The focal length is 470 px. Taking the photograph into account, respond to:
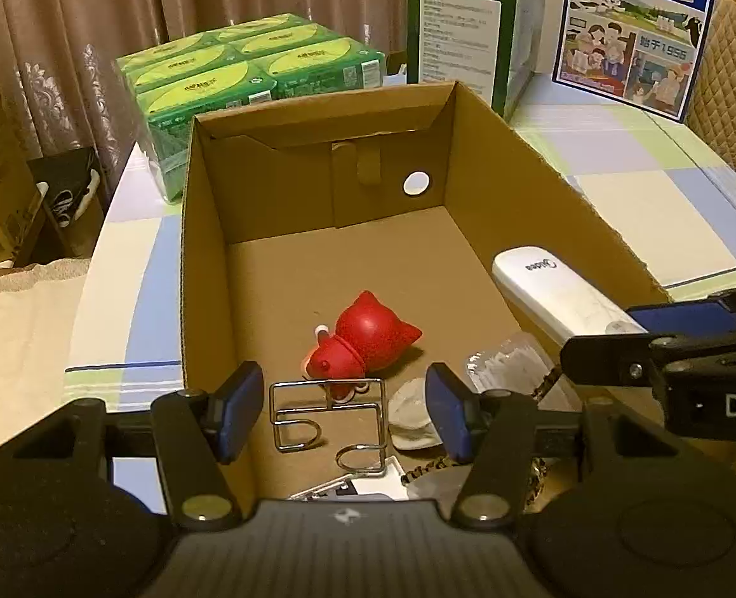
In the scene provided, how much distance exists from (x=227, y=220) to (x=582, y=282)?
28.8cm

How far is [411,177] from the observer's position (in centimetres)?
40.1

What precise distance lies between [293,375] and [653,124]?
2.011 ft

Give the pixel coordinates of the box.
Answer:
(207, 259)

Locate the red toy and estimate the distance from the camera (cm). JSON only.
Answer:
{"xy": [369, 339], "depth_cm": 29.3}

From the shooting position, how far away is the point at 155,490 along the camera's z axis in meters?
0.256

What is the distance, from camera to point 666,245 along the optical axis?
40.7cm

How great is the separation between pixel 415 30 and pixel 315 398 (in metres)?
0.414

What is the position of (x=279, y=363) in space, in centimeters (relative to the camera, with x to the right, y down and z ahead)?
(-6.1, 4.5, 32.4)

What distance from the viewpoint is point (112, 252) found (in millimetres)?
399

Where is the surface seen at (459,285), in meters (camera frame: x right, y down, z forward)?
(0.072, -0.010, 0.372)

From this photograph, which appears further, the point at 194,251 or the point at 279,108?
the point at 279,108

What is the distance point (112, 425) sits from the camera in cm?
8.7

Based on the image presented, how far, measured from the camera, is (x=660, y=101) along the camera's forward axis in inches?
22.78

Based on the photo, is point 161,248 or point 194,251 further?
point 161,248

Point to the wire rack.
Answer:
(327, 418)

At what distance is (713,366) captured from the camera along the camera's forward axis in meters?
0.095

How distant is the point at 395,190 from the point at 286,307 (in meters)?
0.141

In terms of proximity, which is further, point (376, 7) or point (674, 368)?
point (376, 7)

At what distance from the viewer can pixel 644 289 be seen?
8.06 inches
